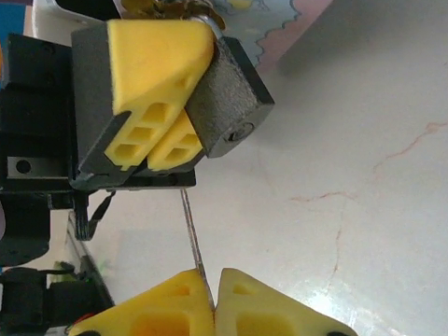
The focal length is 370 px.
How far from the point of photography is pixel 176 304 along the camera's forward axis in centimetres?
7.4

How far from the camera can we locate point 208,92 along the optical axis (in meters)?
0.121

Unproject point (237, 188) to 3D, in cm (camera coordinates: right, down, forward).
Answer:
(0.9, 1.4, 25.1)

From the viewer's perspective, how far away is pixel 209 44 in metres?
0.118

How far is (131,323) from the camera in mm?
68

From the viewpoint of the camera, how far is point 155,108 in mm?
127

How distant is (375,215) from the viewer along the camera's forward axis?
0.521ft

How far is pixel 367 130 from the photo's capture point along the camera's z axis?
0.541ft

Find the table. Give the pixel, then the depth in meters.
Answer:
(406,141), 0.149 meters

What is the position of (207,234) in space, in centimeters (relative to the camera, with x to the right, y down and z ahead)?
(-1.3, 5.0, 28.3)

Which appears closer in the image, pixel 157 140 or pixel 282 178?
pixel 157 140

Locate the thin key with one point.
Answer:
(193, 234)

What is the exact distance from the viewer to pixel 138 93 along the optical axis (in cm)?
11.4

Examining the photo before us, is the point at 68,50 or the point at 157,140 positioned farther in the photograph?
the point at 68,50

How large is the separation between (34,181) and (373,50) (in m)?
0.159

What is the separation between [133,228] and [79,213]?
250 millimetres

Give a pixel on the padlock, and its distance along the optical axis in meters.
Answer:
[234, 108], 0.113 meters

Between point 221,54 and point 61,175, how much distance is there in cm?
9.1

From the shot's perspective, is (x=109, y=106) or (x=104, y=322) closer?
(x=104, y=322)

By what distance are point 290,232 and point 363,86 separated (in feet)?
0.280
